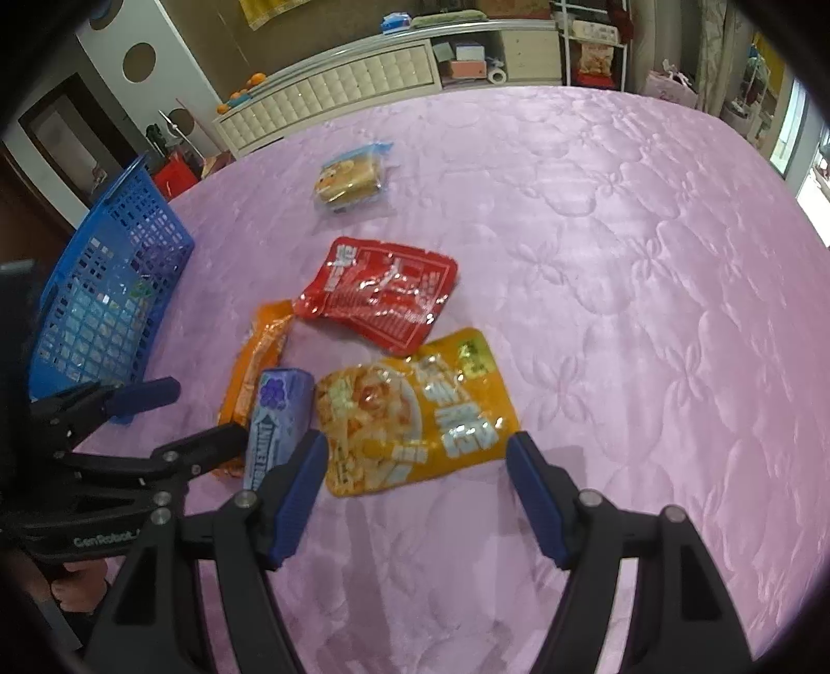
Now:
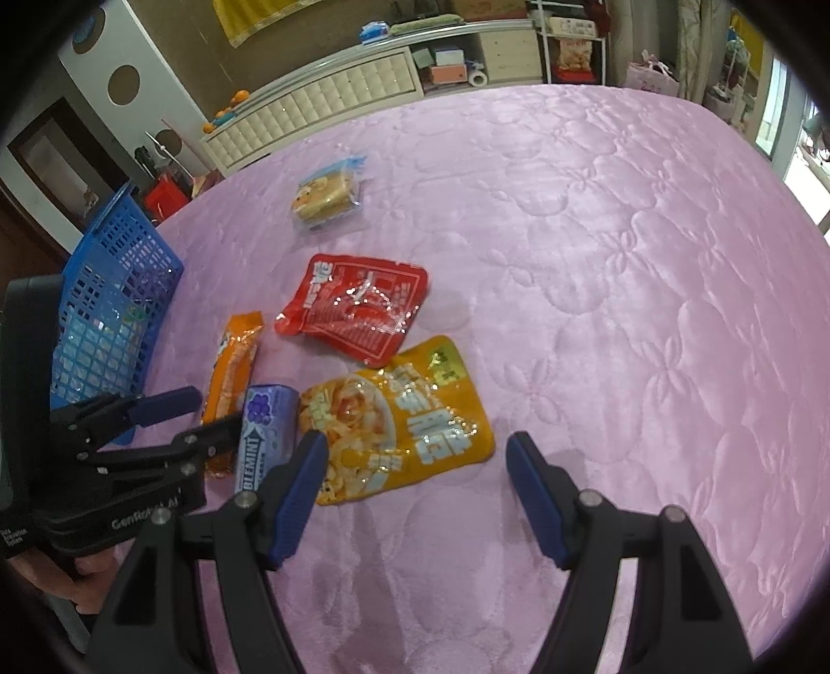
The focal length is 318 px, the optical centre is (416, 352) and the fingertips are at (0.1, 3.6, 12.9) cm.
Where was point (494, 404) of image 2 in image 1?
[522, 399]
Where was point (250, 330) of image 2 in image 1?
[279, 319]
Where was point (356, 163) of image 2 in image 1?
[383, 148]
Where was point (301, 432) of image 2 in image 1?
[318, 419]
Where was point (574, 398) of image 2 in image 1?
[600, 397]
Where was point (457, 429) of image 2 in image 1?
[485, 422]
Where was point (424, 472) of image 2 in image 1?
[449, 465]
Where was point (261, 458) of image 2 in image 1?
[274, 445]
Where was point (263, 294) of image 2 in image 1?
[282, 275]
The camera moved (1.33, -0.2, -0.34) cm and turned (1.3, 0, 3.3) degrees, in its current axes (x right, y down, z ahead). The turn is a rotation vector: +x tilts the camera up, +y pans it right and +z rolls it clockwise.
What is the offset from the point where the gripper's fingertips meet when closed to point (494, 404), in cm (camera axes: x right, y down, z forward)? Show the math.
Match in image 1: (522, 399)
Lens distortion: too large to triangulate
Depth by eye: about 13.6 cm
Right of the camera = (x - centre x) * depth / focal length = (494 - 416) * 13.6 / 318 = 3.3 cm
Down from the camera = (y - centre y) * depth / focal length = (404 - 352) * 13.6 / 318 = 2.2 cm
Offset = (right, down, depth) - fingertips = (3.3, 2.2, 13.6) - (0.1, 3.6, 12.9) = (3.2, -1.4, 0.7) cm
Between the fingers? maybe
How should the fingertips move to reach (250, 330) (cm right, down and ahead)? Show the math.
Match in image 1: (279, 319)
Lens distortion: too large to triangulate
Depth by eye: about 17.9 cm
Right of the camera: about -10.4 cm
Down from the camera: about -1.4 cm
Offset = (right, down, depth) - fingertips = (-10.4, -1.4, 17.9) - (0.1, 3.6, 12.9) = (-10.5, -5.0, 5.0) cm
Between the fingers? no
